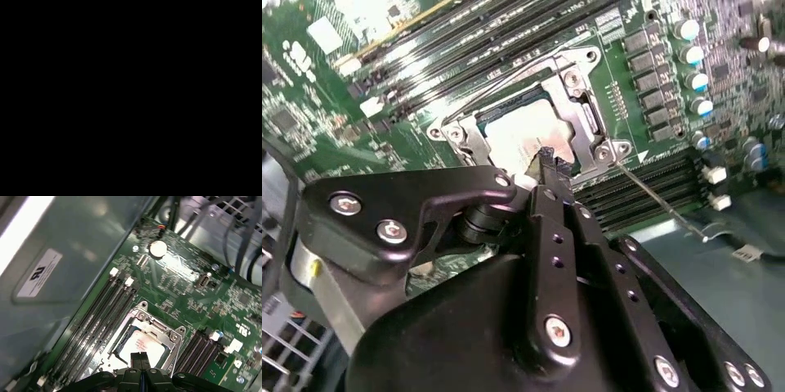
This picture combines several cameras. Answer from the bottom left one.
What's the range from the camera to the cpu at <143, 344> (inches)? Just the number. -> 7.4
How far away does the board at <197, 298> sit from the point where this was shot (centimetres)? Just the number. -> 19.9
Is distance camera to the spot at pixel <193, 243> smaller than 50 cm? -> Yep.
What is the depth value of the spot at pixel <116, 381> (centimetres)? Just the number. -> 10.6
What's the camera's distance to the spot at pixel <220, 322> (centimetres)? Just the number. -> 19.8
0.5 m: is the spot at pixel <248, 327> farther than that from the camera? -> Nope.
